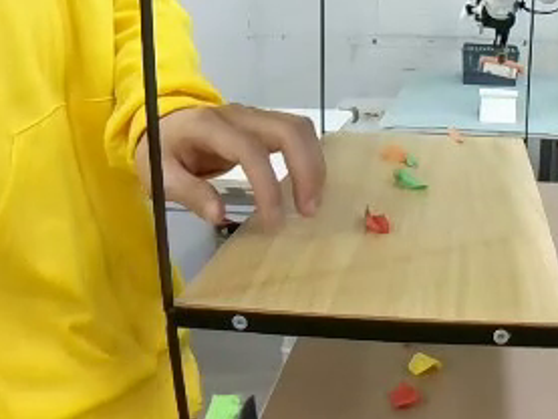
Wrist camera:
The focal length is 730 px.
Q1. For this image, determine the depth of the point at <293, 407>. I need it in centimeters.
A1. 55.2 cm

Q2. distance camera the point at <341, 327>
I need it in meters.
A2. 0.346 m

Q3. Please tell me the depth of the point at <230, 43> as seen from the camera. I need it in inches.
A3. 127.3 in

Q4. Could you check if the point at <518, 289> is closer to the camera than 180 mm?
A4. No

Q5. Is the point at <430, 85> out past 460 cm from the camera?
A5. No

